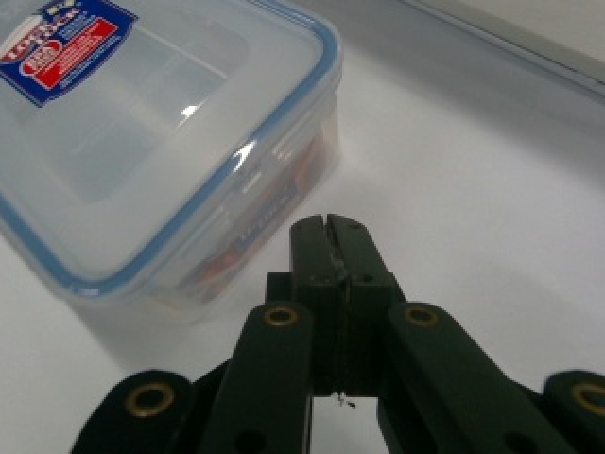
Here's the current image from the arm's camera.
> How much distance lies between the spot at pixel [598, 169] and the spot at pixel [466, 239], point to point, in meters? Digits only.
0.066
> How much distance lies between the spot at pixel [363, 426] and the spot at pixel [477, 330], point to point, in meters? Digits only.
0.058
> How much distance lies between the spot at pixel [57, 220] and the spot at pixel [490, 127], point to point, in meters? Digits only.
0.186
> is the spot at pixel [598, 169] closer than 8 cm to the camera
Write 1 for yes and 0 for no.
0
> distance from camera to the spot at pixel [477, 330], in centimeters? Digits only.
16.3
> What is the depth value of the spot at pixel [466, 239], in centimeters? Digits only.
17.8
